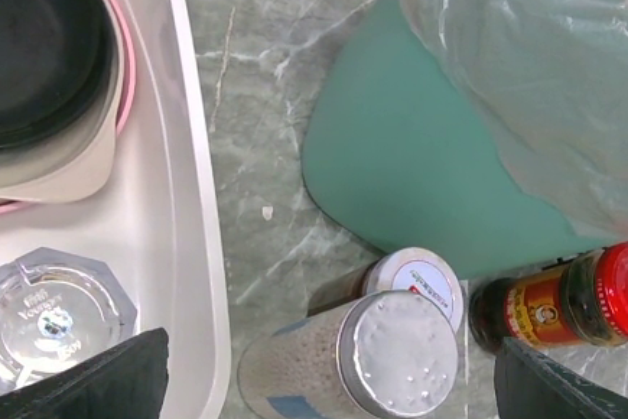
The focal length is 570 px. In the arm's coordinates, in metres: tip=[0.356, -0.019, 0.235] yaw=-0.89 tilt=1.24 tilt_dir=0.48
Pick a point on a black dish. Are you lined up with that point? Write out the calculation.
Black dish: pixel (2, 41)
Where the gripper would land if lowered straight down: (183, 396)
Offset right in the image ≈ -0.112 m
Offset up in the image ≈ 0.184 m
Image right, in the arm's axes = (cos(yaw), sin(yaw)) = (cos(-0.89), sin(-0.89)) = (0.629, -0.777)
Image up, in the arm's axes = (-sin(yaw), cos(yaw)) = (0.777, 0.629)
Move = offset right × image right + offset up × image up = -0.112 × (0.629, -0.777) + 0.184 × (0.777, 0.629) = (0.073, 0.203) m
Goal = tip + move = (0.356, -0.019) + (0.073, 0.203) = (0.429, 0.184) m
Distance to move = √(0.073² + 0.203²) = 0.216 m
Lined up (within 0.02 m)? 0.216 ≥ 0.02, so no
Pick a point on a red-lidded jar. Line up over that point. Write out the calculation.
Red-lidded jar: pixel (605, 298)
Where the gripper would land if lowered straight down: (183, 396)
Offset right in the image ≈ 0.236 m
Offset up in the image ≈ 0.069 m
Image right, in the arm's axes = (cos(yaw), sin(yaw)) = (cos(-0.89), sin(-0.89)) = (0.629, -0.777)
Image up, in the arm's axes = (-sin(yaw), cos(yaw)) = (0.777, 0.629)
Move = offset right × image right + offset up × image up = 0.236 × (0.629, -0.777) + 0.069 × (0.777, 0.629) = (0.202, -0.140) m
Goal = tip + move = (0.356, -0.019) + (0.202, -0.140) = (0.558, -0.159) m
Distance to move = √(0.202² + (-0.140)²) = 0.246 m
Lined up already (within 0.02 m)? 0.246 ≥ 0.02, so no
